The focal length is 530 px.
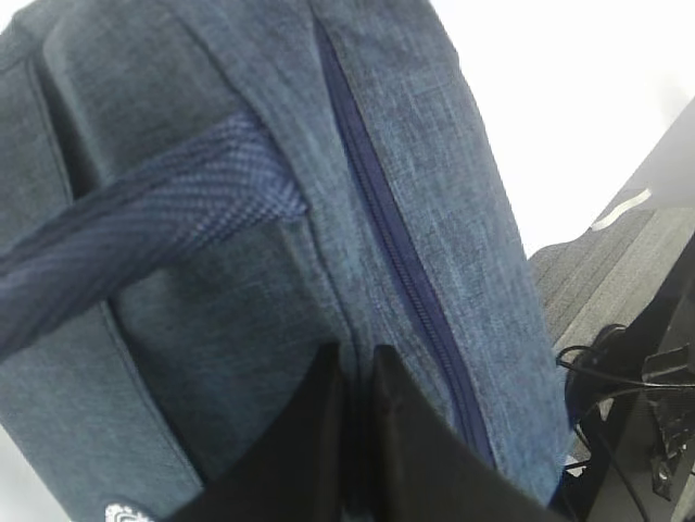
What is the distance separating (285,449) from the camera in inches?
3.06

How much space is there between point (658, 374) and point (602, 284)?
1.171 m

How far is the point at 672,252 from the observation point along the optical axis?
1725mm

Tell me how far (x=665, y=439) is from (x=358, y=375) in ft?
1.759

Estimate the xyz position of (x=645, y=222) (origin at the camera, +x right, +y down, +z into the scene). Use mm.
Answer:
(915, -66, 1659)

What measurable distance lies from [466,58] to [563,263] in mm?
1232

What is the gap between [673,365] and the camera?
488 millimetres

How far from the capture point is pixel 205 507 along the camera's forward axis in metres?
0.063

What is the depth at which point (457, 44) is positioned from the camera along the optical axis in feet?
1.242

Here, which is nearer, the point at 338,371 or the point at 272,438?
the point at 272,438

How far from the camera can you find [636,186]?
56.24 inches

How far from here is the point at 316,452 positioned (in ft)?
0.251

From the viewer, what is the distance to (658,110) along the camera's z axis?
1.622 feet

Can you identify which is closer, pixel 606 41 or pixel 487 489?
pixel 487 489

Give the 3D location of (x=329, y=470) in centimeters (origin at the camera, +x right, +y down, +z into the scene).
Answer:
(-0.3, 3.1, 7.4)

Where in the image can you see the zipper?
(392, 250)

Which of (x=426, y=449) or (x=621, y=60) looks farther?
(x=621, y=60)
